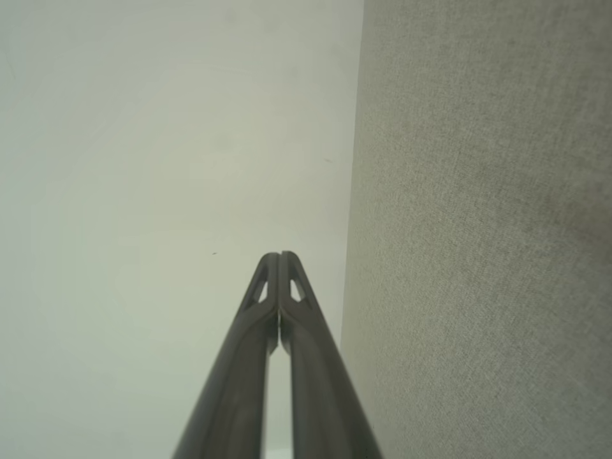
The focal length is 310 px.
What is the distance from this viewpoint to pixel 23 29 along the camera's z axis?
352mm

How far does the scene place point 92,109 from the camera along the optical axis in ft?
1.247

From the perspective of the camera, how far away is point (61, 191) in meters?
0.399

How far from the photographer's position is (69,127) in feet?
1.248

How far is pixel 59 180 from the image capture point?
1.295 feet

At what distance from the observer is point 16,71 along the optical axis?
361 mm

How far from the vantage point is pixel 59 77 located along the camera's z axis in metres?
0.367

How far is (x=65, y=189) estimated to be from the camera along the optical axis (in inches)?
15.69

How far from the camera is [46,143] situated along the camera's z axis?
15.07 inches
